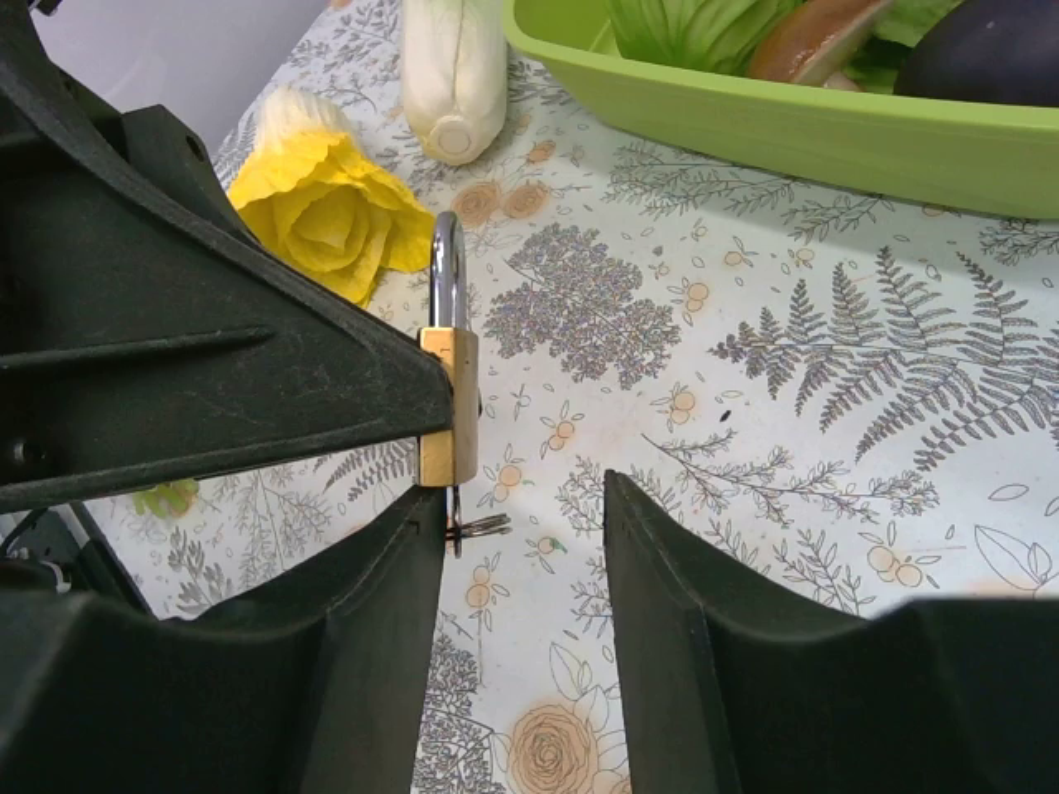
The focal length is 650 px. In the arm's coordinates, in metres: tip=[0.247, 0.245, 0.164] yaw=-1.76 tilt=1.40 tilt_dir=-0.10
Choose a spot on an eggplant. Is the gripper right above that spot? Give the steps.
Eggplant: at (990, 50)
Going straight down, the gripper lands at: (524, 487)
Error right in the picture: about 0.145 m
Error up in the picture: about 0.164 m
Picture right, in the arm's axes = (cos(yaw), sin(yaw)) = (cos(-1.76), sin(-1.76)) = (-0.188, -0.982)
Picture up, in the arm's axes = (-sin(yaw), cos(yaw)) = (0.982, -0.188)
Move = error right * picture right + error up * picture up = 0.145 * (-0.188, -0.982) + 0.164 * (0.982, -0.188) = (0.134, -0.173) m
Goal = tip + move = (0.247, 0.245) + (0.134, -0.173) = (0.381, 0.072) m
Distance to move = sqrt(0.134^2 + (-0.173)^2) = 0.219 m
Lined up (within 0.02 m)? 0.219 >= 0.02, so no
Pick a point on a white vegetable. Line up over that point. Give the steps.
White vegetable: at (454, 57)
Going straight down, the gripper lands at: (524, 487)
Error right in the picture: about -0.092 m
Error up in the picture: about 0.327 m
Picture right, in the arm's axes = (cos(yaw), sin(yaw)) = (cos(-1.76), sin(-1.76)) = (-0.188, -0.982)
Picture up, in the arm's axes = (-sin(yaw), cos(yaw)) = (0.982, -0.188)
Move = error right * picture right + error up * picture up = -0.092 * (-0.188, -0.982) + 0.327 * (0.982, -0.188) = (0.338, 0.029) m
Goal = tip + move = (0.247, 0.245) + (0.338, 0.029) = (0.585, 0.274) m
Distance to move = sqrt(0.338^2 + 0.029^2) = 0.339 m
Already lined up (within 0.02 m)? 0.339 >= 0.02, so no
